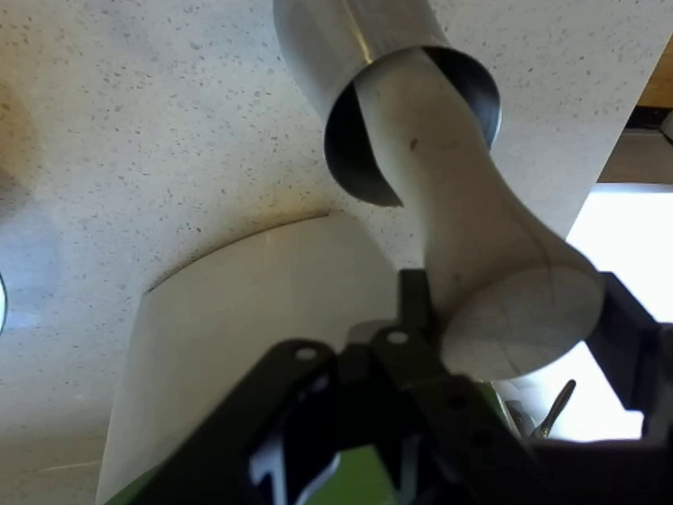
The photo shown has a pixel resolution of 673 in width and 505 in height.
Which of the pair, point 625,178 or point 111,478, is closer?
point 111,478

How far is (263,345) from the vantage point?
0.362 meters

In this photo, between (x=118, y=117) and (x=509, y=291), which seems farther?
(x=118, y=117)

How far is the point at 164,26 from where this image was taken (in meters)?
0.355

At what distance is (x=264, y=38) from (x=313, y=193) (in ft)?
0.423

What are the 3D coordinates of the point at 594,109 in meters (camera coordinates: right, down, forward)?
(0.212, -0.118, 0.466)

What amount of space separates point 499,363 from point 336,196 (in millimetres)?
321

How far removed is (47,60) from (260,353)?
208 mm

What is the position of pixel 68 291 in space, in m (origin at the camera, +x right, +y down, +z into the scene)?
(-0.202, 0.029, 0.473)

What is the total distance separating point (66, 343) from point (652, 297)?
113.8 cm

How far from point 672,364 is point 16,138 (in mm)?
388

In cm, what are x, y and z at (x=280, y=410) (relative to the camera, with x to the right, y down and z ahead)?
(-0.9, 2.7, 10.2)

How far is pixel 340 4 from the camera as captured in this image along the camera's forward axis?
26.7 centimetres

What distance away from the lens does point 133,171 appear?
41.5cm

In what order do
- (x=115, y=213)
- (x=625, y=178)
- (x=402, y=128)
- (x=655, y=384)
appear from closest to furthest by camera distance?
(x=655, y=384) < (x=402, y=128) < (x=115, y=213) < (x=625, y=178)

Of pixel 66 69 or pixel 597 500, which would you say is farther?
pixel 66 69

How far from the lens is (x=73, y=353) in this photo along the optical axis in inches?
20.52

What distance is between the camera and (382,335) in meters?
0.125

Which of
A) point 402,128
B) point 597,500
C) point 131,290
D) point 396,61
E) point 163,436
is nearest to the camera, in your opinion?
point 597,500

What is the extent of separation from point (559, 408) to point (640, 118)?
1253 millimetres

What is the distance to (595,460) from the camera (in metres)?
0.089

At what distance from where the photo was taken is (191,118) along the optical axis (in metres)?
0.398

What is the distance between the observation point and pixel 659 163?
1.622 meters
